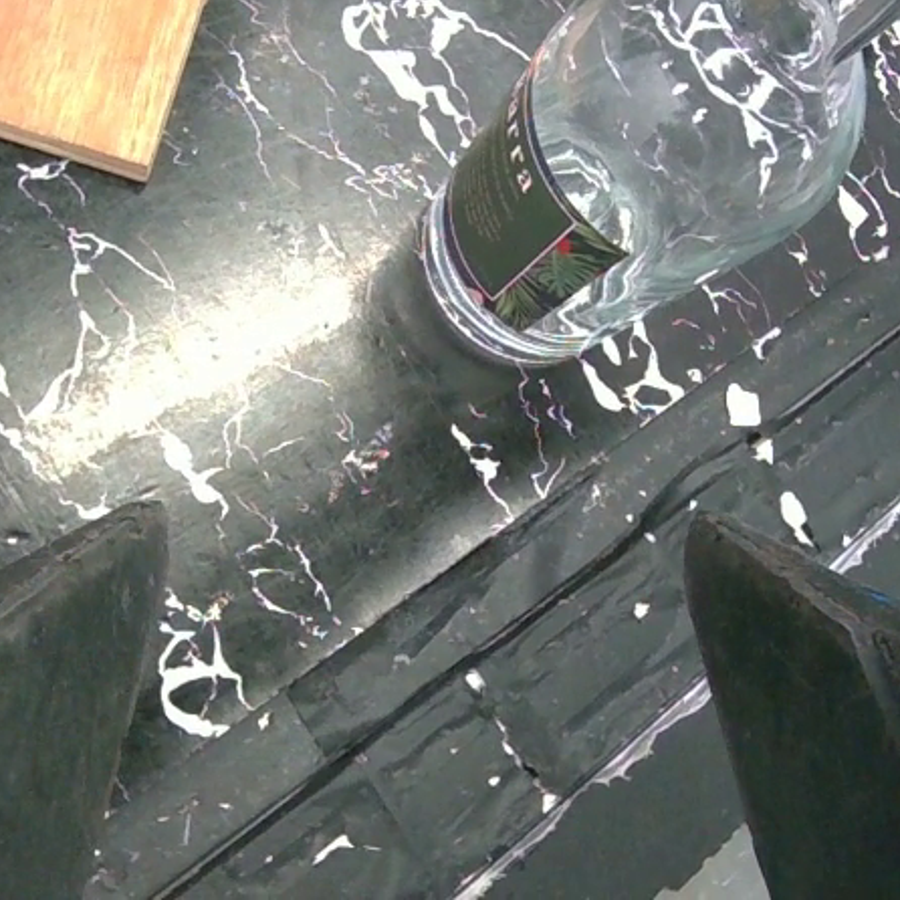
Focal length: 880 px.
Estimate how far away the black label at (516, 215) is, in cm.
28.6
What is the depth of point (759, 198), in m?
0.230
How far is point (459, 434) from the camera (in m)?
0.346
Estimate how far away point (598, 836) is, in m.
0.332
